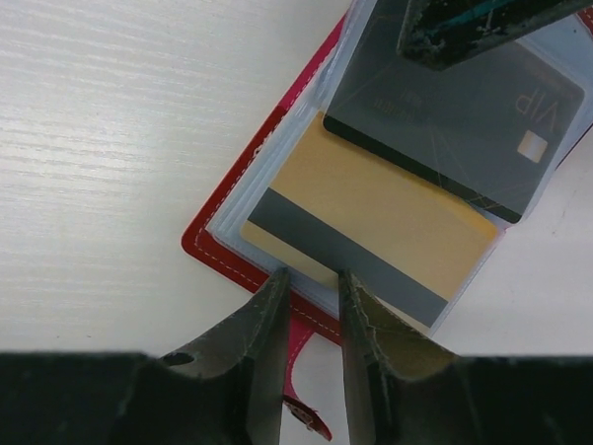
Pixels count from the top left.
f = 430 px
> Give me the depth of the point at (423,348). [centimeters] Number only.
7.8
> Give me the depth of the point at (71,21). [centimeters] Number only.
12.3
> Give me the depth of the point at (561,41). [centimeters] Number only.
14.6
> Give me the depth of the point at (336,175). [centimeters] Number only.
14.0
